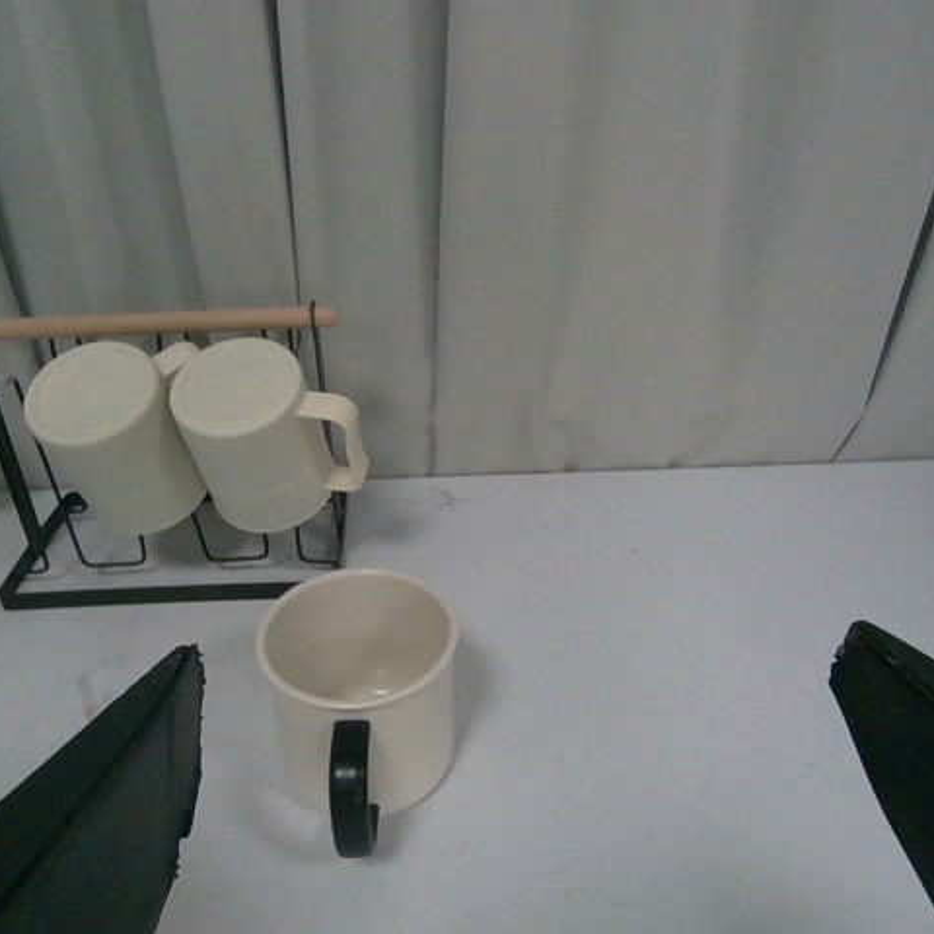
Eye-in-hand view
- object length the cup at (357, 643): 13 cm
- the cup at (357, 643) width, estimated: 8 cm
- distance camera to the cup at (357, 643): 43 cm
